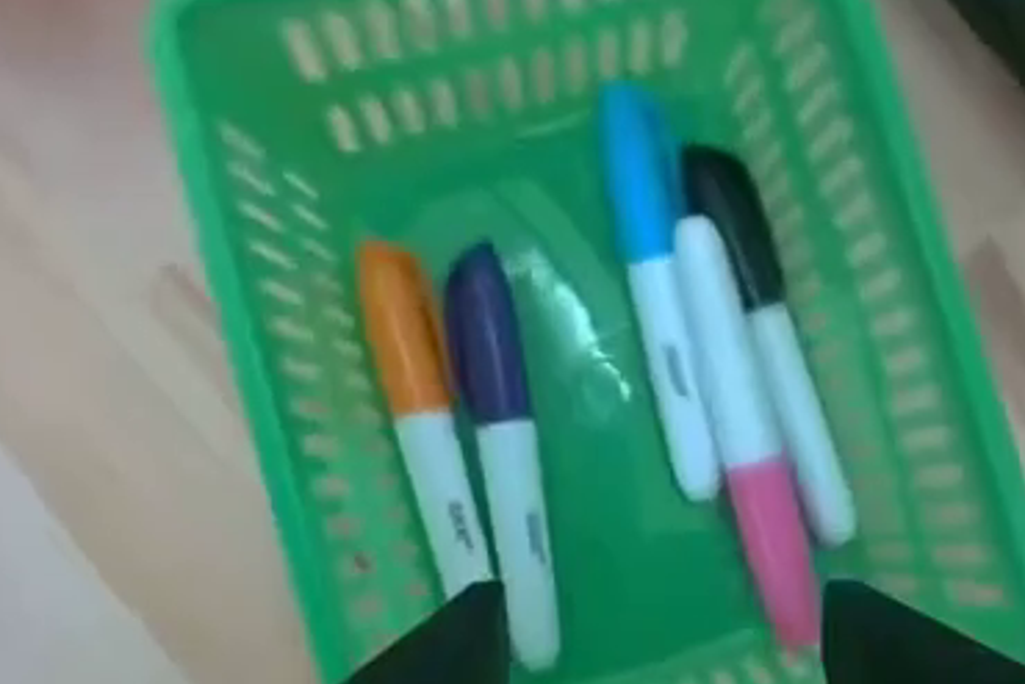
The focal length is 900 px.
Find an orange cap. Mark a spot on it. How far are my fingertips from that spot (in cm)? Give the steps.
Where the fingertips would meet: at (665, 608), depth: about 10.9 cm
Orange cap: at (394, 283), depth: about 18.4 cm
Ahead = object depth - fingertip depth = 18.4 - 10.9 = 7.5 cm
Right of the fingertips: about -4.8 cm
Down from the fingertips: about -5.4 cm
Total distance = sqrt(ahead^2 + right^2 + down^2) = sqrt(7.5^2 + (-4.8)^2 + (-5.4)^2) = 10.4 cm
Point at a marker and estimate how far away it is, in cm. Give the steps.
Location: (480, 303)
Edge pixels: (467, 249), (542, 669)
Apparent size = sqrt((542 - 467)^2 + (669 - 249)^2) = 427 px
Actual size: about 8.9 cm
Distance = focal length * actual size / apparent size = 900 * 8.9 / 427 = 18.8 cm
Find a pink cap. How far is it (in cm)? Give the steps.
Location: (763, 497)
Edge pixels: (754, 463), (802, 645)
Apparent size = sqrt((802 - 754)^2 + (645 - 463)^2) = 188 px
Actual size: about 3.8 cm
Distance = focal length * actual size / apparent size = 900 * 3.8 / 188 = 18.2 cm
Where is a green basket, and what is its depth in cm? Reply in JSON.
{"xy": [375, 78], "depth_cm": 16.9}
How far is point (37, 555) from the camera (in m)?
0.193
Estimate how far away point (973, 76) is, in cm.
20.3
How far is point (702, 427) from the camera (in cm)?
18.5
